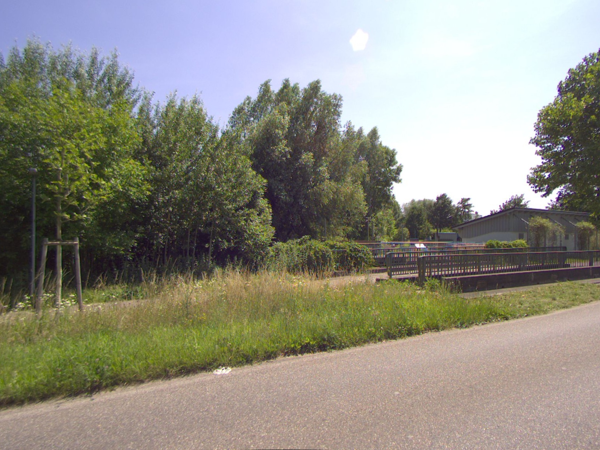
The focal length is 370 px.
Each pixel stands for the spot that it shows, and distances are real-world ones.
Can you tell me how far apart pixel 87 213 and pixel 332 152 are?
69.5 ft

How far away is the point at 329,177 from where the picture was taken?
3075 cm

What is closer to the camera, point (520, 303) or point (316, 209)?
point (520, 303)

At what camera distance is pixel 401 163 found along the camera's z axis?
48612mm

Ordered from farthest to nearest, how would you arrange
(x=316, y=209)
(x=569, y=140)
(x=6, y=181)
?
1. (x=316, y=209)
2. (x=569, y=140)
3. (x=6, y=181)

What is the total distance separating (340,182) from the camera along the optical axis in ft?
93.8

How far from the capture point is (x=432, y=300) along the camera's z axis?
7613 mm

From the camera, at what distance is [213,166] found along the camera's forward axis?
16.6 metres

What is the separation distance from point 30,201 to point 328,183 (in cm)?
1863

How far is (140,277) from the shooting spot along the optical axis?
585 inches

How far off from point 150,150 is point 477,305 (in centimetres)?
1595

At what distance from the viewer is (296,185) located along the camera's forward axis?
33.7 m

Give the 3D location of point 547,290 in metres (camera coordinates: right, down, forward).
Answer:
(6.43, 1.63, 9.86)

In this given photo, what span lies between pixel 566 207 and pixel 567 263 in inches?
1422

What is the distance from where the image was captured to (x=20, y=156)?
13.8 m

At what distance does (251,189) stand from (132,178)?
7.58 meters

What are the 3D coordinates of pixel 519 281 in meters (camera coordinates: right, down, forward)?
(6.70, 1.66, 11.53)

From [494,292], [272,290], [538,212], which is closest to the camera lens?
[272,290]

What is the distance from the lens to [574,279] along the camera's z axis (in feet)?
37.8

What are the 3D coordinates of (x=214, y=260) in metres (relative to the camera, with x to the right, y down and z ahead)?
(-4.32, 1.69, 18.33)

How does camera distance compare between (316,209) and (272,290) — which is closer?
(272,290)

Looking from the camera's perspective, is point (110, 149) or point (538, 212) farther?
point (538, 212)

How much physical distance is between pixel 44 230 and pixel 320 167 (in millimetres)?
19044
